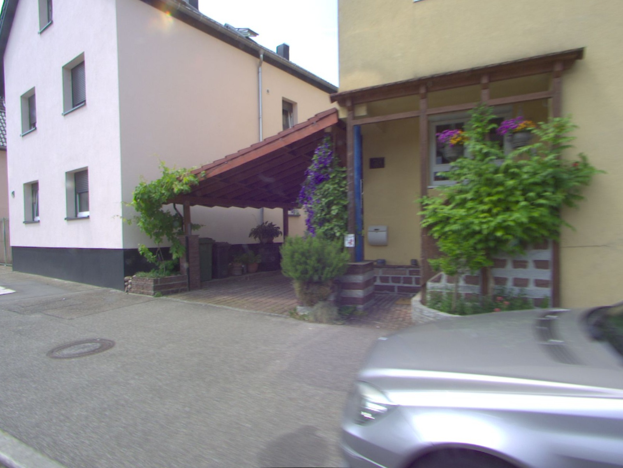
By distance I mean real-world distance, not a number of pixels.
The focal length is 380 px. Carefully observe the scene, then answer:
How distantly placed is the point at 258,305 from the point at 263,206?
4438mm

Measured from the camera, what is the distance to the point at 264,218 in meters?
12.6

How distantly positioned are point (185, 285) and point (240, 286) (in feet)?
4.43

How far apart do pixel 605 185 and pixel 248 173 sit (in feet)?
20.9

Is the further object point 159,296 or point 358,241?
point 159,296

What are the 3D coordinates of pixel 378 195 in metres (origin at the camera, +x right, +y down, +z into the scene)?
(1.36, -0.75, 7.85)

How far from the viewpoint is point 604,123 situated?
204 inches

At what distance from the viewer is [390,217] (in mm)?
7790

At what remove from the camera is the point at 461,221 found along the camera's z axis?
17.8 ft

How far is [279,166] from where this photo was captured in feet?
28.9

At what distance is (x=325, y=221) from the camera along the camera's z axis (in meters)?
6.75

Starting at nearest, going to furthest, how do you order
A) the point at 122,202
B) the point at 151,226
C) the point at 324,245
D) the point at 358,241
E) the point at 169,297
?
1. the point at 324,245
2. the point at 358,241
3. the point at 122,202
4. the point at 169,297
5. the point at 151,226

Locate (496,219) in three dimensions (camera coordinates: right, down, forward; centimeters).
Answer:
(247, -19, 518)

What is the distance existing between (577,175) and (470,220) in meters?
1.46

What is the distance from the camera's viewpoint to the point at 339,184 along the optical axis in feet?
22.0

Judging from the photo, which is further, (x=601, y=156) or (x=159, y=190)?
(x=159, y=190)

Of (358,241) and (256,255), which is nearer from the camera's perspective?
(358,241)

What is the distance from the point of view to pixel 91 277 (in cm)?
988

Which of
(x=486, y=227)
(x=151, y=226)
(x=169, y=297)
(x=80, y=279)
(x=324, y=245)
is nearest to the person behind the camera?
(x=486, y=227)

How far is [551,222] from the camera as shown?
496 cm

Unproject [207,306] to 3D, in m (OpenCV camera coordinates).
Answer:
(-1.93, 1.30, 7.03)

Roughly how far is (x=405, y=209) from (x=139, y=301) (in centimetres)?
563

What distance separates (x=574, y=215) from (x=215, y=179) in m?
6.60
